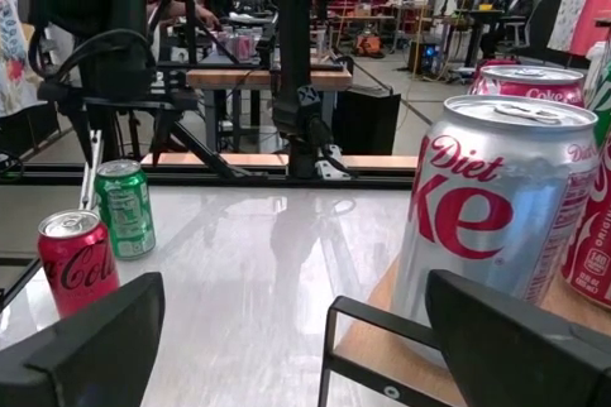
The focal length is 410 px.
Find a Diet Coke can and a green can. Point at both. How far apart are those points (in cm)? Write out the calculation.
Diet Coke can: pixel (507, 151), depth ≈ 14.7 cm
Green can: pixel (120, 185), depth ≈ 51.1 cm
Gap across the image ≈ 26.7 cm
Depth gap = 51.1 - 14.7 = 36.4 cm
Total distance = √(gap across the image² + depth gap²) = √(26.7² + 36.4²) = 45.1 cm
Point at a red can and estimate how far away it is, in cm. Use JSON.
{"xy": [72, 242], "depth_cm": 37.9}
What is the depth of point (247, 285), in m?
0.530
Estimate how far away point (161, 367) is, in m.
0.410
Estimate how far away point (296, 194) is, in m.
0.779
